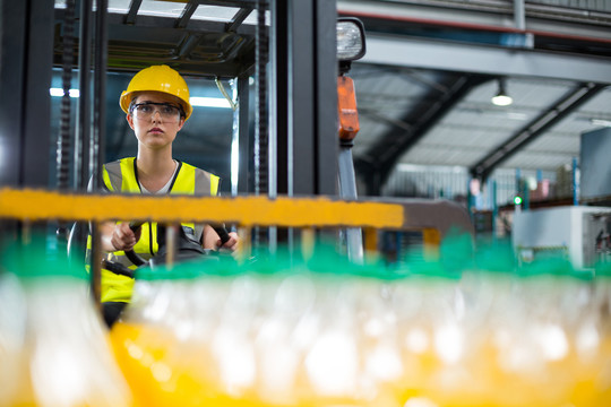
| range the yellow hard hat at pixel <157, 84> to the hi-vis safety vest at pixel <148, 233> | 58 cm |
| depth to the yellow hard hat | 356 cm |
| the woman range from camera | 356 cm |
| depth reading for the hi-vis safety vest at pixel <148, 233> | 333 cm |
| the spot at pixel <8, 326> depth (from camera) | 184 cm |
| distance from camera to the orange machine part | 345 cm |
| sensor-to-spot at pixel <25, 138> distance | 238 cm |
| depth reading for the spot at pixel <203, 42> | 360 cm |
